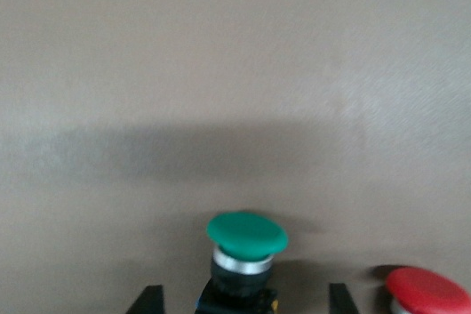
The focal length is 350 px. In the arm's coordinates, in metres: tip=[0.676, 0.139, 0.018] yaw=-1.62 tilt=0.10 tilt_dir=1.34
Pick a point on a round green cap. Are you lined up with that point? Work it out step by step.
Round green cap: at (245, 236)
Spot straight below the gripper: (246, 295)
Offset right in the picture ≈ 0.001 m
Offset up in the picture ≈ 0.029 m
Picture right, in the arm's axes = (cos(yaw), sin(yaw)) = (cos(-1.62), sin(-1.62)) = (-0.049, -0.999)
Picture up, in the arm's axes = (-sin(yaw), cos(yaw)) = (0.999, -0.049)
Move = offset right × picture right + offset up × picture up = 0.001 × (-0.049, -0.999) + 0.029 × (0.999, -0.049) = (0.029, -0.002) m
New position = tip + move = (0.676, 0.139) + (0.029, -0.002) = (0.705, 0.137) m
Length of the move = √(0.029² + (-0.002)²) = 0.029 m
Lined up (within 0.02 m)? 0.029 ≥ 0.02, so no
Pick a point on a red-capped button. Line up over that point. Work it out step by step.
Red-capped button: at (429, 295)
Spot straight below the gripper: (246, 295)
Offset right in the picture ≈ 0.085 m
Offset up in the picture ≈ 0.002 m
Picture right, in the arm's axes = (cos(yaw), sin(yaw)) = (cos(-1.62), sin(-1.62)) = (-0.049, -0.999)
Picture up, in the arm's axes = (-sin(yaw), cos(yaw)) = (0.999, -0.049)
Move = offset right × picture right + offset up × picture up = 0.085 × (-0.049, -0.999) + 0.002 × (0.999, -0.049) = (-0.002, -0.085) m
New position = tip + move = (0.676, 0.139) + (-0.002, -0.085) = (0.674, 0.054) m
Length of the move = √((-0.002)² + (-0.085)²) = 0.085 m
Already lined up (within 0.02 m)? 0.085 ≥ 0.02, so no
